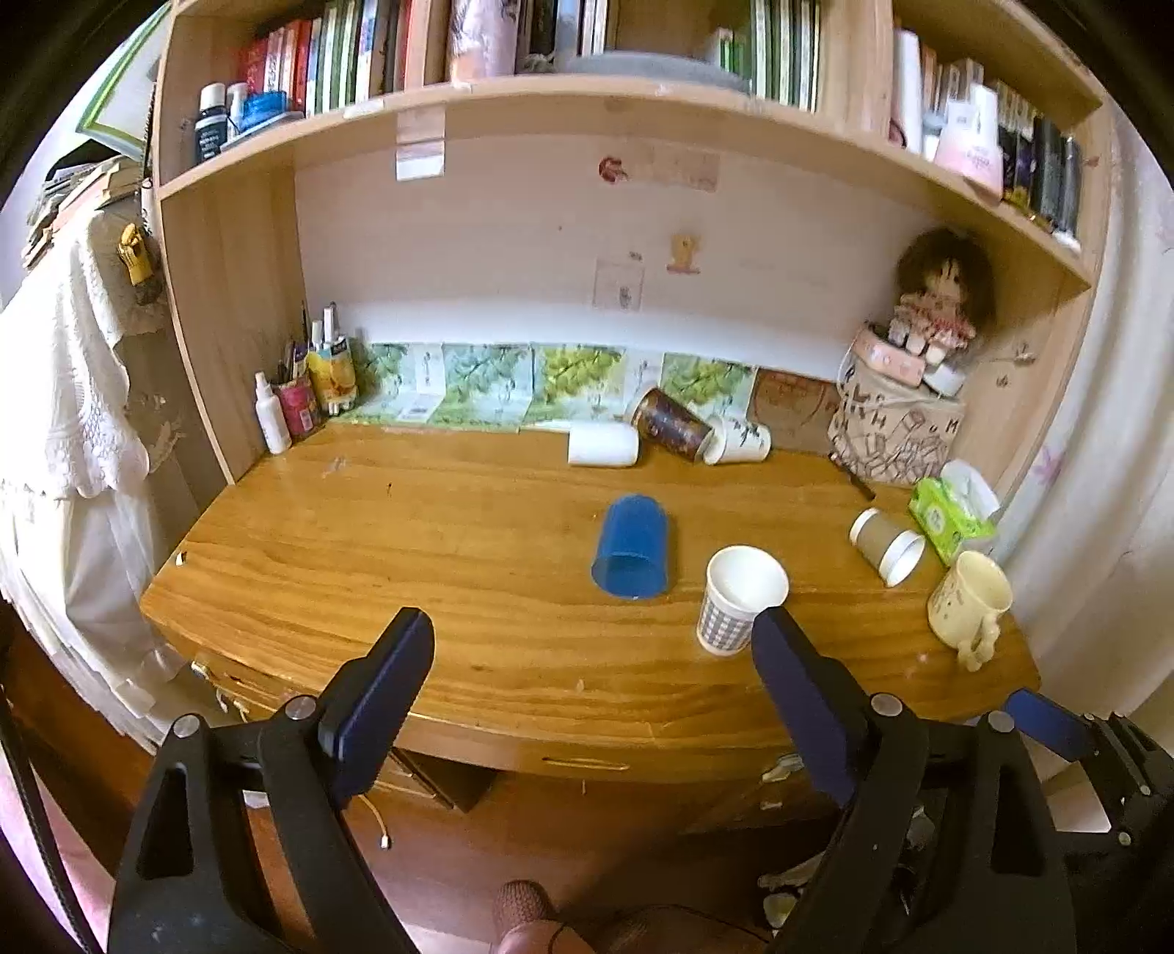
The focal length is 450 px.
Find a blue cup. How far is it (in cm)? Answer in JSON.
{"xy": [629, 568], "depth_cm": 41.8}
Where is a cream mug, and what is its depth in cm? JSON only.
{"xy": [960, 621], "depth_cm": 35.2}
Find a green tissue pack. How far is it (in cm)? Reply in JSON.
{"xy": [947, 521], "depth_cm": 47.0}
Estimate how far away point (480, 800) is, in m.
0.825
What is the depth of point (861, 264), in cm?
54.2
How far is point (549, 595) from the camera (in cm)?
43.3
